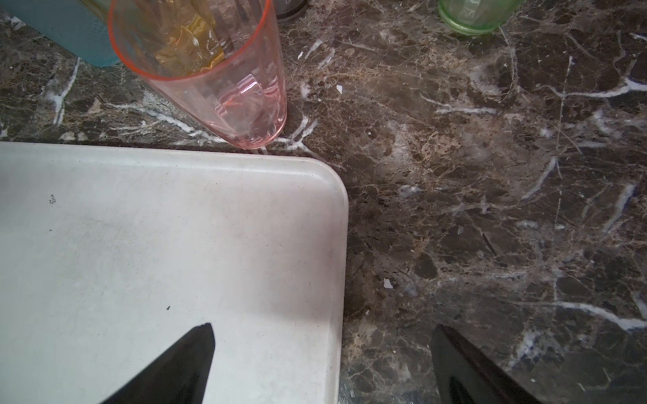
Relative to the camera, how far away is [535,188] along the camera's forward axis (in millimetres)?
173

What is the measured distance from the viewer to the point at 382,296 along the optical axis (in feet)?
0.544

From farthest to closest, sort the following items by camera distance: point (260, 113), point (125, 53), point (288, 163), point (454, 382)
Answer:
point (288, 163)
point (260, 113)
point (125, 53)
point (454, 382)

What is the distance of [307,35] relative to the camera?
0.703ft

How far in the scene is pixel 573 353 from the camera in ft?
0.495

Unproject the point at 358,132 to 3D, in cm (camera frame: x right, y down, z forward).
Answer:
(3.2, -5.9, 19.2)

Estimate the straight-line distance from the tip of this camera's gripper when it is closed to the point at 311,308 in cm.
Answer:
7.1

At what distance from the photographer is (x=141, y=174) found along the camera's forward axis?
0.194m

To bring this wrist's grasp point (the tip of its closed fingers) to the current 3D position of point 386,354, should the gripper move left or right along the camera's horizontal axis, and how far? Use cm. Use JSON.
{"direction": "right", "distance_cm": 4.5}

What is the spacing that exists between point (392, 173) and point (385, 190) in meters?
0.014

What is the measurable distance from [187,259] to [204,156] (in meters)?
0.077

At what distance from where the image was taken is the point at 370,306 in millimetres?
165

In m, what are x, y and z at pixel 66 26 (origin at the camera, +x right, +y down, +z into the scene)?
(-0.204, -0.136, 0.183)

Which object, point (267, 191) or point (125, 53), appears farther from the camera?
point (267, 191)

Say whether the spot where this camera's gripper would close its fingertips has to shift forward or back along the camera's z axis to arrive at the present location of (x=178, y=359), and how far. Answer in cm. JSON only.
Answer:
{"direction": "back", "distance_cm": 2.2}

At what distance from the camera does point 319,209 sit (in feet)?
0.583

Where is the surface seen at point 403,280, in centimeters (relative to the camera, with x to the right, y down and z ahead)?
(6.1, 5.0, 16.7)

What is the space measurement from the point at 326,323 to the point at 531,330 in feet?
0.462

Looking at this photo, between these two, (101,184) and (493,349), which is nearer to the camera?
(493,349)

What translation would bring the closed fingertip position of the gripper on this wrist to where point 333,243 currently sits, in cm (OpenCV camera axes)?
(0.9, -2.5, 7.7)

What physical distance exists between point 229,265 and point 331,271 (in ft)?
0.256

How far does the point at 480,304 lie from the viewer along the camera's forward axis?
161mm

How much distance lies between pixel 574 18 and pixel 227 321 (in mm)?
374

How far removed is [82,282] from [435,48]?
34.7 centimetres

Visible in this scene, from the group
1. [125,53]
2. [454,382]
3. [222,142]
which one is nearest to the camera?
[454,382]

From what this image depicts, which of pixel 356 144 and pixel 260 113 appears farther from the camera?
pixel 356 144

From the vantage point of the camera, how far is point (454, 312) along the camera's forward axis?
0.527ft
